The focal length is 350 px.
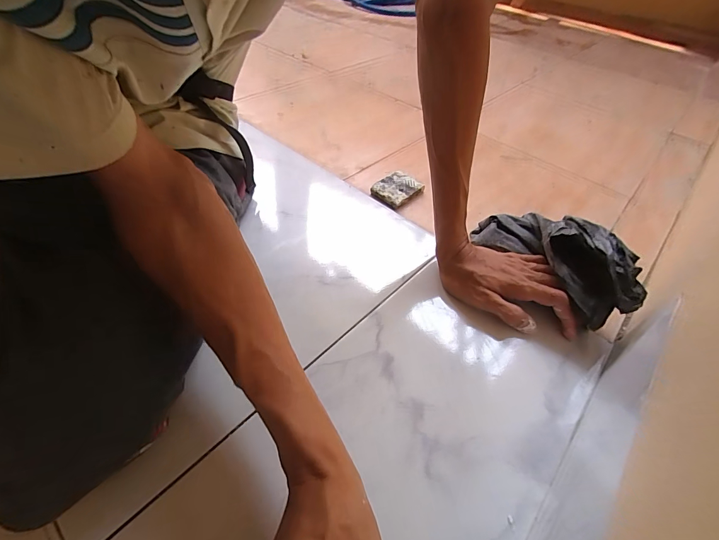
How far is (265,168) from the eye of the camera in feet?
2.108

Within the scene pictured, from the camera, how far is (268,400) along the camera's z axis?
0.240 m

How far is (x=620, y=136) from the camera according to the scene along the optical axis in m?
0.880

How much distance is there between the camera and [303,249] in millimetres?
650

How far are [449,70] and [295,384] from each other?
0.349 metres

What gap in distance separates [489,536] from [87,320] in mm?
378

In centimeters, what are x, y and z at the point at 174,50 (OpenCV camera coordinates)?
(-13.0, -15.4, 24.8)

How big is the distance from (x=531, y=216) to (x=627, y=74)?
3.715 ft

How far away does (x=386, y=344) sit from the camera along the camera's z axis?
400 mm

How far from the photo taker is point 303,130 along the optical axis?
2.535 ft

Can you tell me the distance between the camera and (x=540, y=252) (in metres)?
0.474

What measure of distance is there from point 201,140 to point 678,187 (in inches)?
34.81

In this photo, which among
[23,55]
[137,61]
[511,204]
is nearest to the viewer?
[23,55]

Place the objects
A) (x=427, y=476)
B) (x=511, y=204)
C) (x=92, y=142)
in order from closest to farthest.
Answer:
(x=92, y=142)
(x=427, y=476)
(x=511, y=204)

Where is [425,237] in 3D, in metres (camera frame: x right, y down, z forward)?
(0.114, -0.057, 0.615)

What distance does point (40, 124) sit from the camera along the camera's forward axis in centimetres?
21.4

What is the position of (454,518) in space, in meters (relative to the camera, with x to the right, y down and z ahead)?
(0.078, 0.203, 0.291)

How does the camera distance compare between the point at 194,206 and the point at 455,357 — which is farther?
the point at 455,357

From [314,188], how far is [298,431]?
499 mm

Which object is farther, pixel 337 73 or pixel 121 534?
pixel 337 73

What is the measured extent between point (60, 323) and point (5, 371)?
0.149ft

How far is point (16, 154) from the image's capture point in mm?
224
